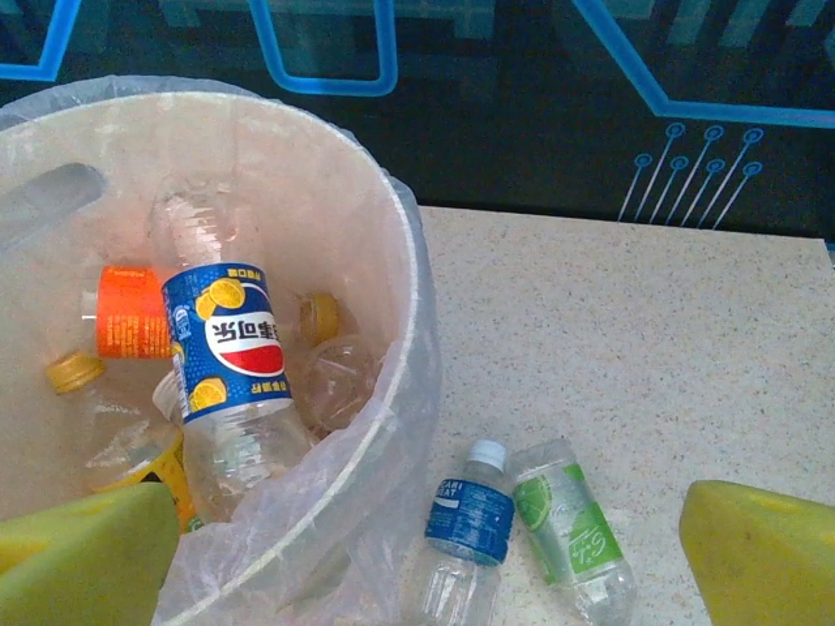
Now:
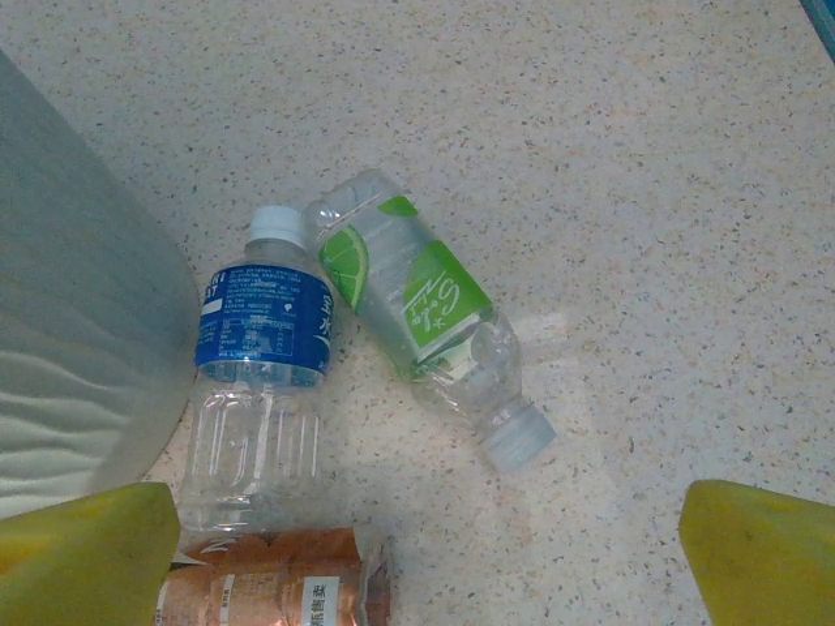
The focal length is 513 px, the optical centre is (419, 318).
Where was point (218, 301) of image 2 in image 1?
[455, 502]
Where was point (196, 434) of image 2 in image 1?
[426, 585]
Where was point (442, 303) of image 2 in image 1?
[593, 548]
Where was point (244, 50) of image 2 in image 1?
[475, 306]
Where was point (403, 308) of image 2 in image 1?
[568, 543]
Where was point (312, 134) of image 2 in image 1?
[510, 381]
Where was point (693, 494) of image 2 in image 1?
on the gripper
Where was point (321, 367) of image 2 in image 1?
[502, 560]
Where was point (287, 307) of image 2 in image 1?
[496, 519]
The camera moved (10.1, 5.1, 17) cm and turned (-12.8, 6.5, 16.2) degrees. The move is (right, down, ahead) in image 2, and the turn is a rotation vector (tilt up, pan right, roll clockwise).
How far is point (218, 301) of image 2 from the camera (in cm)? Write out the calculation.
Match in image 1: (455, 502)
Lens distortion: small
Without the rotation = (455, 502) rotated by (12.8, -6.5, -16.2) degrees = (428, 373)
Parallax in x = 428 - 218 = 210 px
Pixels from centre = 428 - 419 = 9 px
Depth = (focal length * move right - pixels from centre * move ahead) / parallax = (513 * 10.1 - 9 * 17) / 210 = (5181.3 - 153) / 210 = 5028.3 / 210 = 23.9 cm
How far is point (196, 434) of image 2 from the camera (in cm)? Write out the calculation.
Match in image 1: (426, 585)
Lens distortion: small
Without the rotation = (426, 585) rotated by (12.8, -6.5, -16.2) degrees = (423, 450)
Parallax in x = 423 - 196 = 227 px
Pixels from centre = 423 - 419 = 4 px
Depth = (focal length * move right - pixels from centre * move ahead) / parallax = (513 * 10.1 - 4 * 17) / 227 = (5181.3 - 68) / 227 = 5113.3 / 227 = 22.5 cm
